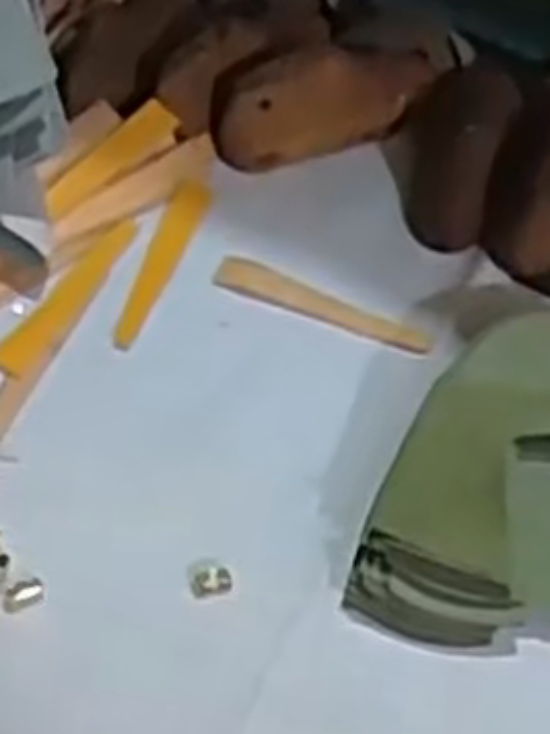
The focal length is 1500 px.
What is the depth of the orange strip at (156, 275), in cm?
77.1
